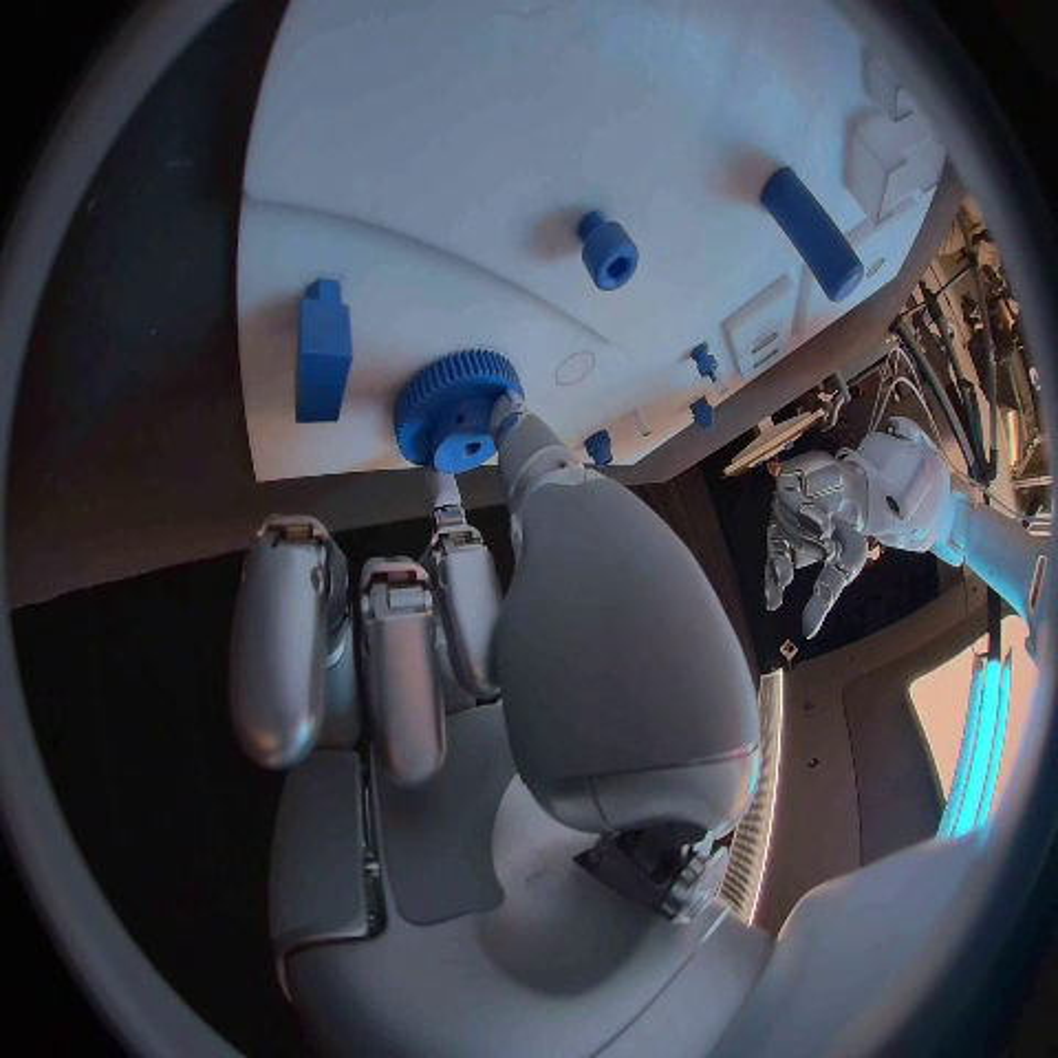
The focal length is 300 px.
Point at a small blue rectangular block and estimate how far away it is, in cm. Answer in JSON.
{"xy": [325, 349], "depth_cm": 5.3}
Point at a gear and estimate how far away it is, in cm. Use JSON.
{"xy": [459, 411], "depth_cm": 11.0}
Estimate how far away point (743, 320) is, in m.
0.135
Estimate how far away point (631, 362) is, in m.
0.156
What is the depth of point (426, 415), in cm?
10.9
